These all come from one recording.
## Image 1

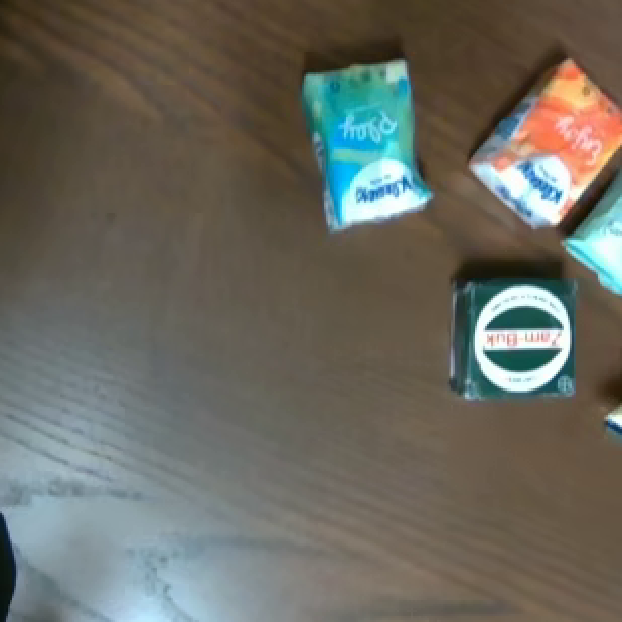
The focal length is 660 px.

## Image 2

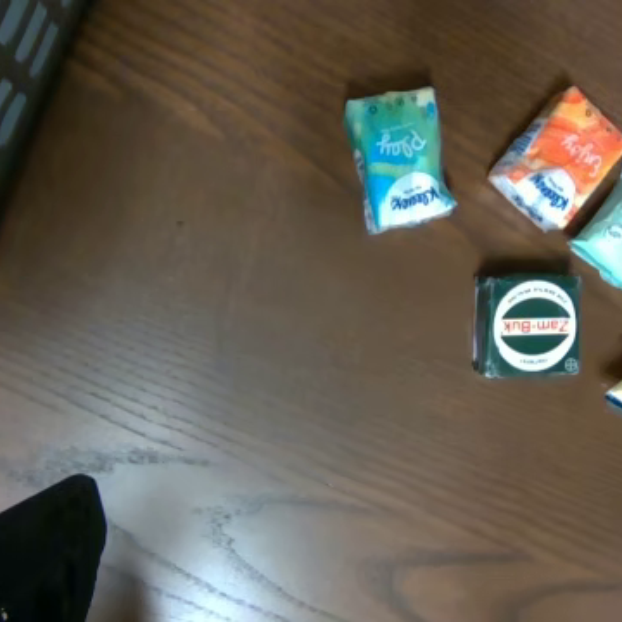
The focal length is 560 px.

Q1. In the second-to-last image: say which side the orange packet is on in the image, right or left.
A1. Right

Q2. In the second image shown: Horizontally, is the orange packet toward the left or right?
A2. Right

